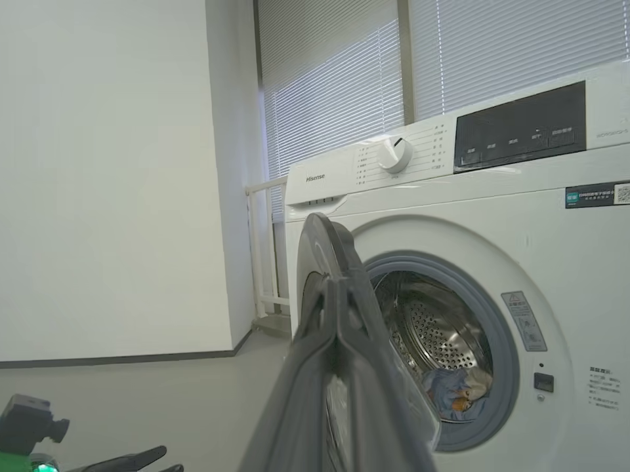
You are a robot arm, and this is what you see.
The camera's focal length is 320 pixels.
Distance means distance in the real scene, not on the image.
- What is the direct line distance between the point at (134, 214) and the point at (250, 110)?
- Approximately 84 centimetres
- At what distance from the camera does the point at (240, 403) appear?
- Approximately 121 centimetres
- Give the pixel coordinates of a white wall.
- (69, 176)
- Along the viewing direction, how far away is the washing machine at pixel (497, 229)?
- Approximately 40 centimetres
